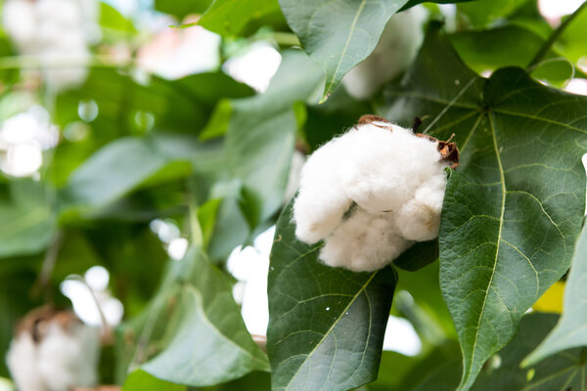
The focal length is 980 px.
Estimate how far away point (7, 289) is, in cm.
66.3
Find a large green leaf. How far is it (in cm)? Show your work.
Position in the image: (269, 133)
Opposite edges: (251, 225), (294, 51)
Size in the image = √((294 − 251)² + (225 − 51)²) = 179 px
Physical size ≈ 9.7 cm
Distance = focal length × physical size ÷ size in the image = 980 × 9.7 ÷ 179 = 53.1 cm
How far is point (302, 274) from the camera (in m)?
0.408
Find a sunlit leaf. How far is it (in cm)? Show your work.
Position in the image: (194, 328)
Opposite edges: (166, 274), (221, 381)
Size in the image = √((221 − 166)² + (381 − 274)²) = 120 px
Physical size ≈ 5.9 cm
Distance = focal length × physical size ÷ size in the image = 980 × 5.9 ÷ 120 = 48.2 cm
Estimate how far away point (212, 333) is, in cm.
45.8
